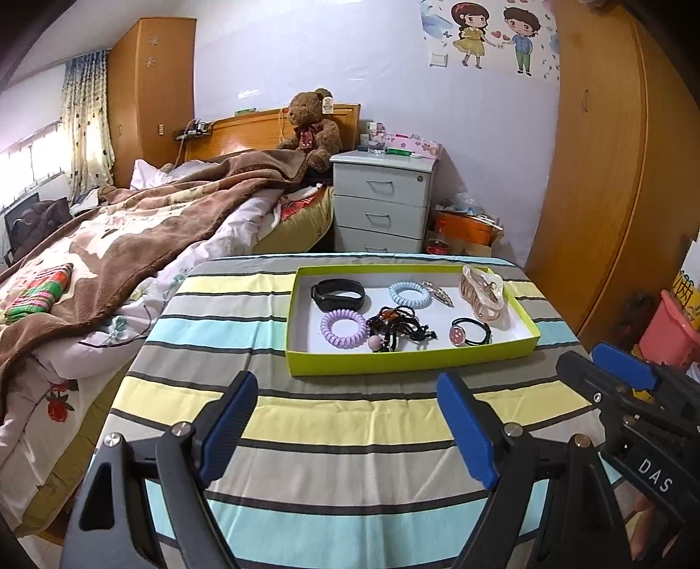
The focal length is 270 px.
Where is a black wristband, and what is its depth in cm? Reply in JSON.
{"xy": [327, 301], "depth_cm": 31.5}
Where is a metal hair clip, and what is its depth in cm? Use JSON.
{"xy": [436, 291], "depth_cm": 34.6}
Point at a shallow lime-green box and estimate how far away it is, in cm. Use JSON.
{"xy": [309, 354], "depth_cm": 22.8}
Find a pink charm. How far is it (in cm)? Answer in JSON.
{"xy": [458, 335], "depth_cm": 27.6}
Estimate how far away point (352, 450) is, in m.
0.191
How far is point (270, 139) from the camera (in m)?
1.430
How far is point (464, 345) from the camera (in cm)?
27.9
